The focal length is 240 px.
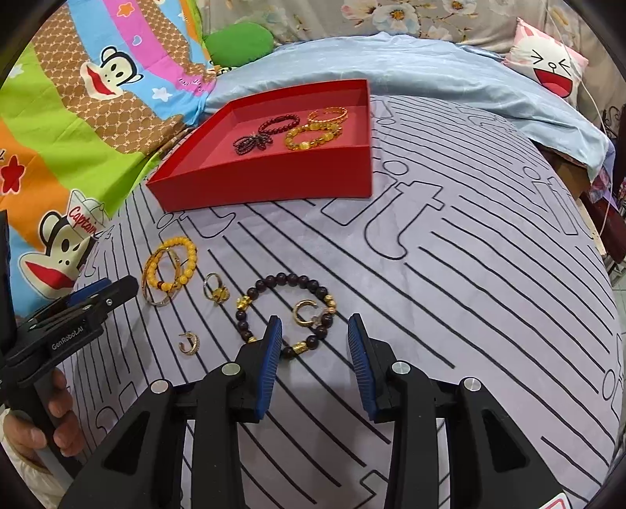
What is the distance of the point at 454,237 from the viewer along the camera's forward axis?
16.1cm

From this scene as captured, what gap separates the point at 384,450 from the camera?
98 millimetres

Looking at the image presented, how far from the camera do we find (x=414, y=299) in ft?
0.47

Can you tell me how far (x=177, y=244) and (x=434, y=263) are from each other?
0.23 meters

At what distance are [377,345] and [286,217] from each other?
0.14m

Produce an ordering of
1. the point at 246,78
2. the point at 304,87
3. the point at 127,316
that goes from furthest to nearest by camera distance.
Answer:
the point at 246,78 > the point at 304,87 > the point at 127,316

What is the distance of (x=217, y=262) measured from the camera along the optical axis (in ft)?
0.64

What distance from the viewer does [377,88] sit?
39.4 cm

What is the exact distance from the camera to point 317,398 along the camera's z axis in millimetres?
123

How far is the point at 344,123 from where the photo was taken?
29.1 centimetres

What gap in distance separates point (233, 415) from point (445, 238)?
172 mm

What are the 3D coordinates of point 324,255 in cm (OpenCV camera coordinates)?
(0.7, -0.6, 17.7)

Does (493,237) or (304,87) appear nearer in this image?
(493,237)

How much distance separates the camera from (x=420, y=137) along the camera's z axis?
24.4 cm

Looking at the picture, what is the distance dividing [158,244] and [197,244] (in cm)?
6.3

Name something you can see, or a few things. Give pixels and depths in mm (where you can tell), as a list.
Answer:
- pink face cushion (548, 63)
- red tray (274, 184): 199 mm
- green cushion (239, 43)
- yellow bead bracelet (188, 251)
- dark bead bracelet (290, 279)
- gold hoop earring (305, 313)

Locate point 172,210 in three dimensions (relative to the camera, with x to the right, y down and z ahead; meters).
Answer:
(-0.169, -0.064, 0.250)
